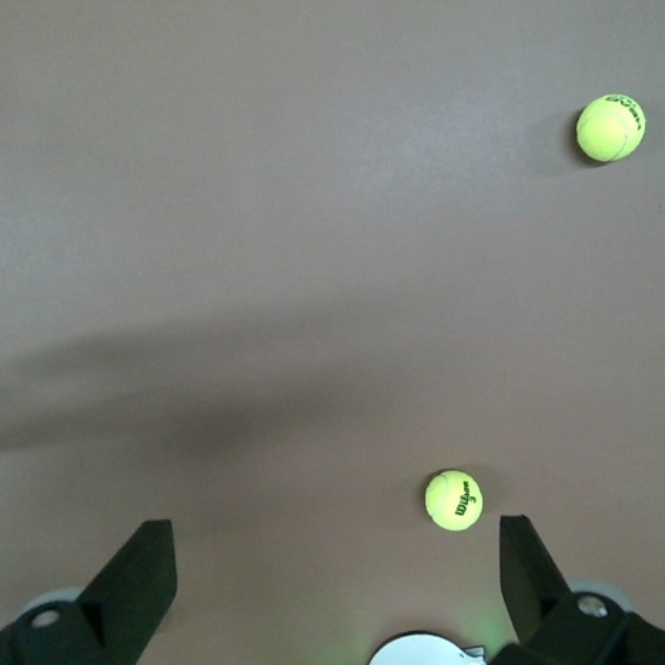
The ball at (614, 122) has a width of 0.066 metres.
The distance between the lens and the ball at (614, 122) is 0.553 metres.
